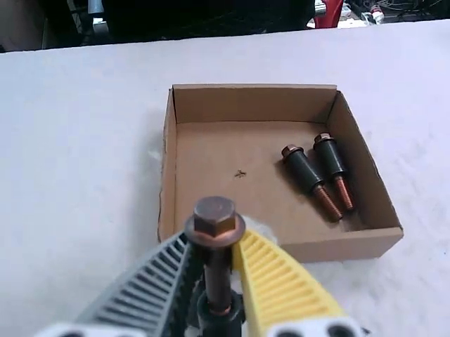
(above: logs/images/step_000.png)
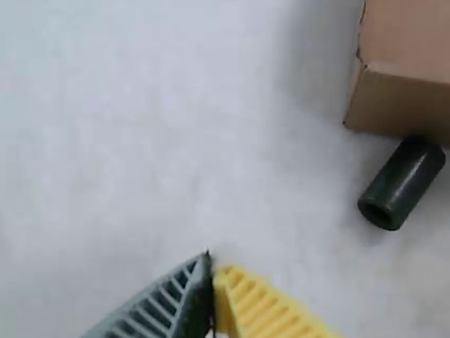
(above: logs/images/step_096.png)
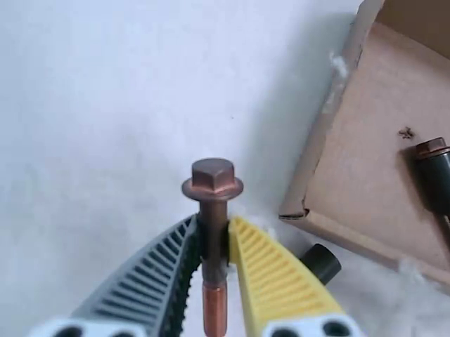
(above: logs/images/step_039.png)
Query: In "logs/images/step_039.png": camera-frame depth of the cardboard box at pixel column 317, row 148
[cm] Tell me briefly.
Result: Estimated at 16.8 centimeters.
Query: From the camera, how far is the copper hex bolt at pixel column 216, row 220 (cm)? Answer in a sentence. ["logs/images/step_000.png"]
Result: I'd estimate 11.3 centimeters.
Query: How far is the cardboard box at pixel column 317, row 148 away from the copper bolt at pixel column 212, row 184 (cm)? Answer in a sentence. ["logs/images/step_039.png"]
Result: The distance is about 8.4 centimeters.
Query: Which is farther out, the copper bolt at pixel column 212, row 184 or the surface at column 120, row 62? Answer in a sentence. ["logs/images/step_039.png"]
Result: That would be the surface at column 120, row 62.
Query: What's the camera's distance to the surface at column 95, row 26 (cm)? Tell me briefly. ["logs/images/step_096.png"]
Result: Around 24.9 centimeters.
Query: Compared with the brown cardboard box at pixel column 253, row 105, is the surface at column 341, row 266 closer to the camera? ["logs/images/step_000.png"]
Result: Yes
